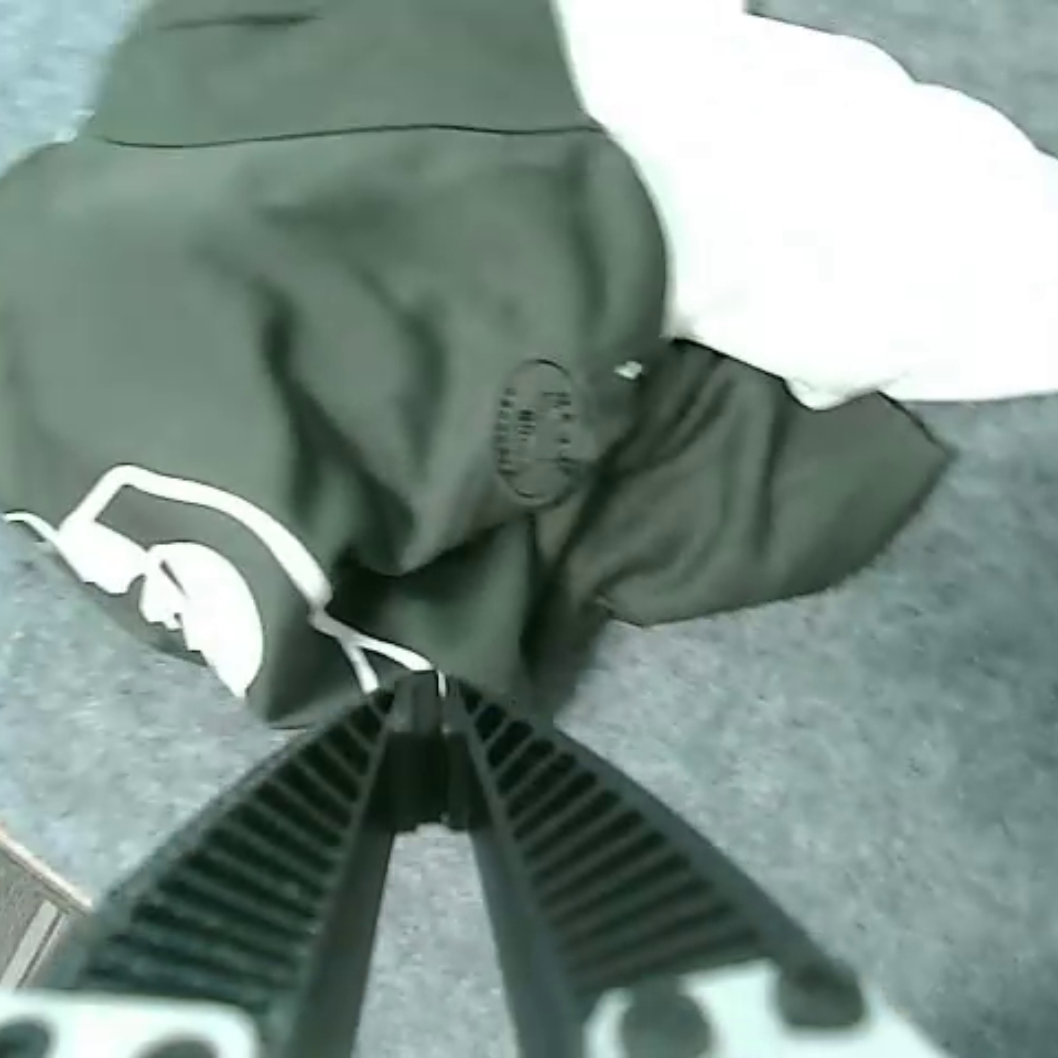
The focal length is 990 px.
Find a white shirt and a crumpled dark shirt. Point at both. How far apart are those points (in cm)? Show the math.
White shirt: at (851, 199), depth ≈ 24.3 cm
Crumpled dark shirt: at (327, 331), depth ≈ 22.6 cm
Offset across the image ≈ 13.0 cm
Depth offset = 24.3 − 22.6 = 1.7 cm
Total distance = √(offset across the image² + depth offset²) = √(13.0² + 1.7²) = 13.1 cm
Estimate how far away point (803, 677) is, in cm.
26.3
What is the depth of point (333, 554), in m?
0.218
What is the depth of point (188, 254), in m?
0.222
